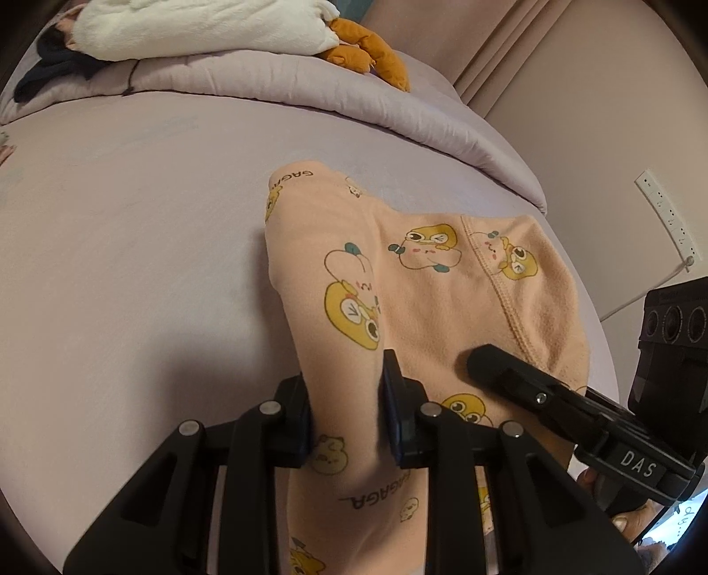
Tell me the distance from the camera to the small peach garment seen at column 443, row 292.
13.4 cm
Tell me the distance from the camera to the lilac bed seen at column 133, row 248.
13.9 cm
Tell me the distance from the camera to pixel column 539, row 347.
11.8 cm
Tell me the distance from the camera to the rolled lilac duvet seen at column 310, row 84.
32.5 cm
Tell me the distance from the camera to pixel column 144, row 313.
12.7 cm
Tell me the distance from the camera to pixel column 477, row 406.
11.2 cm
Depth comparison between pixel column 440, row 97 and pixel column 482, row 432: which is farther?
pixel column 440, row 97
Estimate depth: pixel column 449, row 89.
78.7 cm
